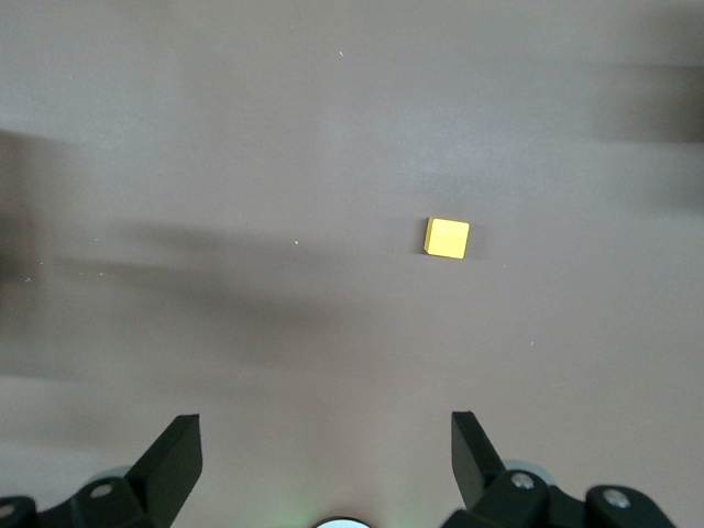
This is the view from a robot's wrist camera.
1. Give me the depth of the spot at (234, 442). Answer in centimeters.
70.7
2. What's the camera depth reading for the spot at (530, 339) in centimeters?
65.2
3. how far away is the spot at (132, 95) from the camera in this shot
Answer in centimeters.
61.9
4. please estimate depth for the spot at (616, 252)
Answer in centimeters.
62.3
